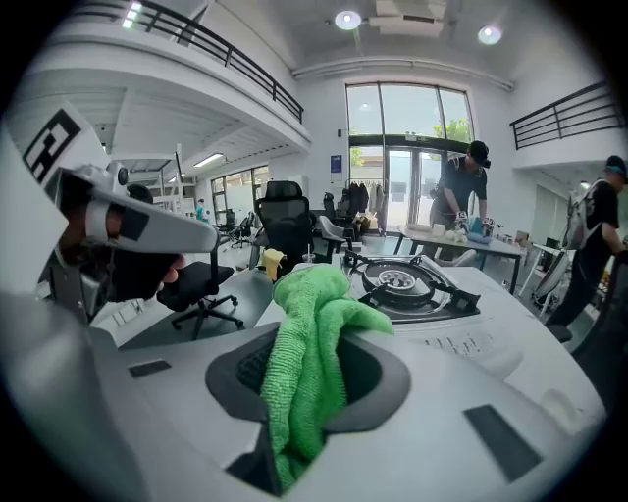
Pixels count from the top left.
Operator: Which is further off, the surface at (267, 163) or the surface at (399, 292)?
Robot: the surface at (267, 163)
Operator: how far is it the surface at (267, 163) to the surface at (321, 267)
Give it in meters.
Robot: 5.20 m
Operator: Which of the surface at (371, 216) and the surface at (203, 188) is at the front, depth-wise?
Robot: the surface at (371, 216)
